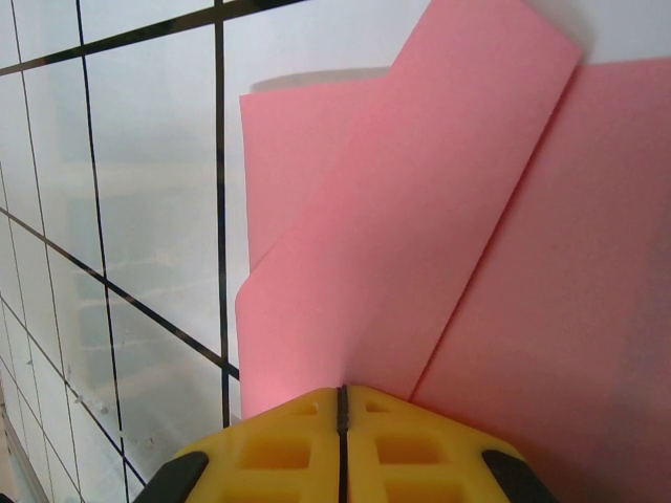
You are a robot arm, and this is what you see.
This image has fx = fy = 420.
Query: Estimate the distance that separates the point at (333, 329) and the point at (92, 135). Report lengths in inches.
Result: 5.9 inches.
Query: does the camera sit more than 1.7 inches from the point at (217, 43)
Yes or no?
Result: Yes.
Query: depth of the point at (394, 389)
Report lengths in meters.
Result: 0.084 meters.
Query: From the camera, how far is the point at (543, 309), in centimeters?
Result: 6.2 centimeters.
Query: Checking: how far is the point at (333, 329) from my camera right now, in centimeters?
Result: 9.2 centimeters.
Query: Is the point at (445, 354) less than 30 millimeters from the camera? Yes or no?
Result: No.
